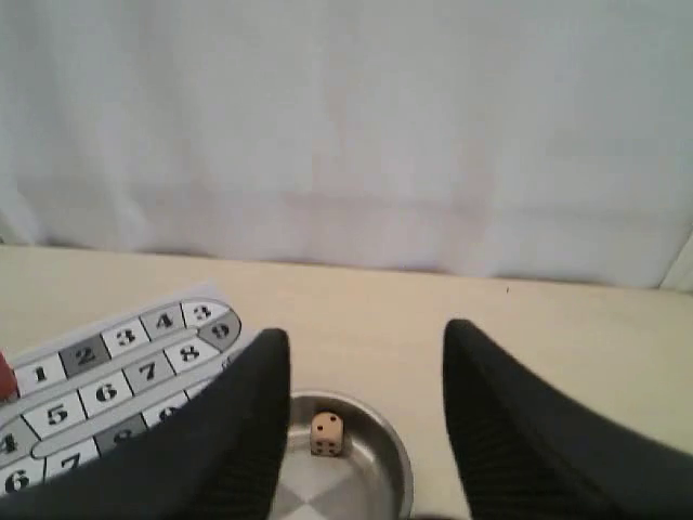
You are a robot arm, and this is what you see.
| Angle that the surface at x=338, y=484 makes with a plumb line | 89 deg |
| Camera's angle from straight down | 53 deg |
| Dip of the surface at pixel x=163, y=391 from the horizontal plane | 0 deg |
